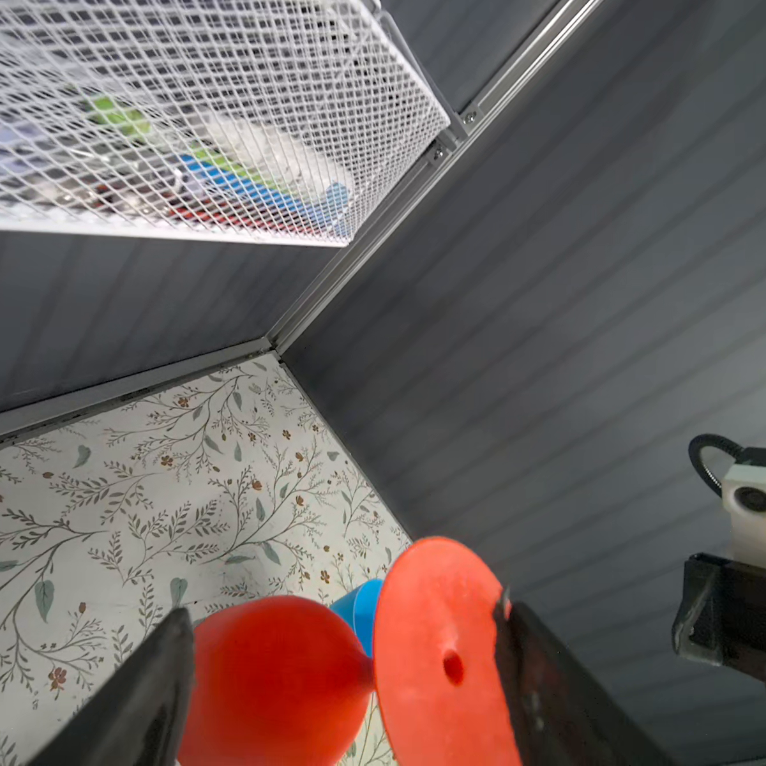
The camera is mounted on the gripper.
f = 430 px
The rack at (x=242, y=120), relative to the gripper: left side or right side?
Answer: left
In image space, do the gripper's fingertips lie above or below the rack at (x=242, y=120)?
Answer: below
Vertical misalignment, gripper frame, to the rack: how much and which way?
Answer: 102 millimetres up
